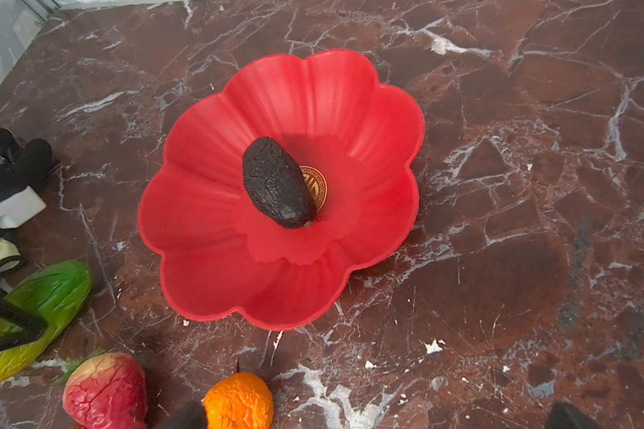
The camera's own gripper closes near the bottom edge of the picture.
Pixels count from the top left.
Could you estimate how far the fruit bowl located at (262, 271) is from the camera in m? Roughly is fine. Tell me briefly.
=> 0.30 meters from the camera.
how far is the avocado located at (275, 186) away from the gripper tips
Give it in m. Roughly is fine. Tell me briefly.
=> 0.23 meters.
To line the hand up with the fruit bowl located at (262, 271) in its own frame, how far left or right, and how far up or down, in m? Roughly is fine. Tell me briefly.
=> Shift 0.09 meters left and 0.09 meters down.
